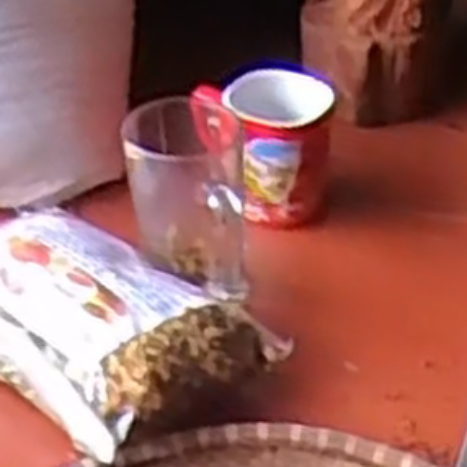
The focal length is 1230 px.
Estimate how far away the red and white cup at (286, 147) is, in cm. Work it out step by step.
Edge pixels: (278, 67), (278, 228)
Actual size ≈ 11.8 cm
Apparent size = 228 - 67 = 161 px
Depth = focal length × actual size / apparent size = 1230 × 11.8 / 161 = 90.1 cm
